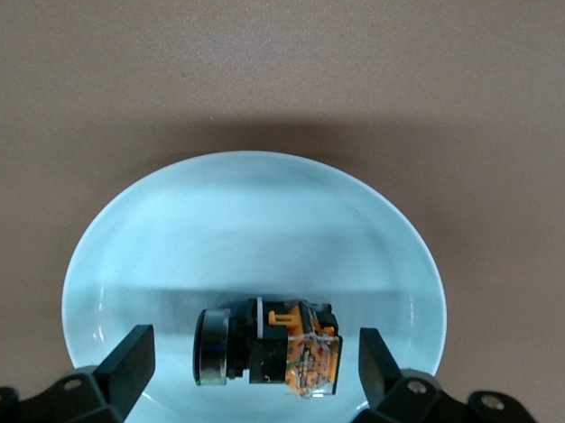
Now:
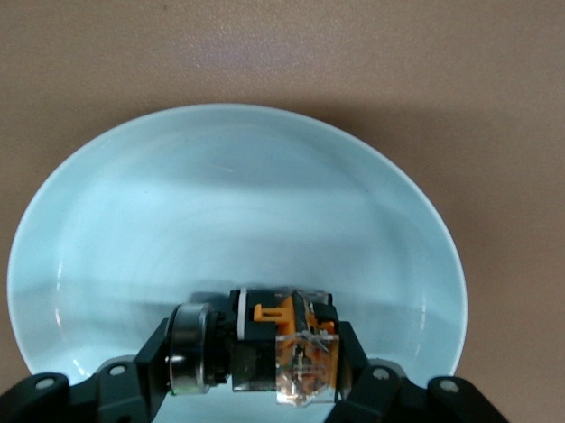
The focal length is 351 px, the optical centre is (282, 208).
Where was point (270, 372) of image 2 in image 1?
[281, 367]
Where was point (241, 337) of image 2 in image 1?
[260, 337]
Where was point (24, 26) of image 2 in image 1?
[72, 95]
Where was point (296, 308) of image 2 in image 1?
[302, 315]
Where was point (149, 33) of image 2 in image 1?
[171, 94]
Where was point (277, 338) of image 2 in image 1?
[289, 338]
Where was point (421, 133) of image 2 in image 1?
[397, 162]
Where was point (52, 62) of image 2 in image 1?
[94, 121]
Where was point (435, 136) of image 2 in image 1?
[409, 164]
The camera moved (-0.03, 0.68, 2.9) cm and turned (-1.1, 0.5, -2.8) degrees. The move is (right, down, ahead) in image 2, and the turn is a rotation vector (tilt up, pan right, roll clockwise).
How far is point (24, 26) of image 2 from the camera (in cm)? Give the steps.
In image 1: (72, 95)
Lens distortion: small
With the camera's turn undone = (72, 95) rotated by (1.1, -0.5, 2.8) degrees = (72, 77)
Disparity in y = 77 - 26 = 51 px
Pixels from centre = 77 - 208 = -131 px
Depth = (focal length × move down - pixels from centre × move ahead) / disparity = (351 × 0.68 - (-131) × 2.9) / 51 = (238.68 - (-379.9)) / 51 = 618.58 / 51 = 12.1 cm
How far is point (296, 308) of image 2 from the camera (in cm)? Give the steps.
In image 1: (302, 315)
Lens distortion: small
With the camera's turn undone = (302, 315) rotated by (1.1, -0.5, 2.8) degrees = (294, 308)
Disparity in x = 294 - 296 = -2 px, too small to triangulate
Depth ≈ 14.1 cm
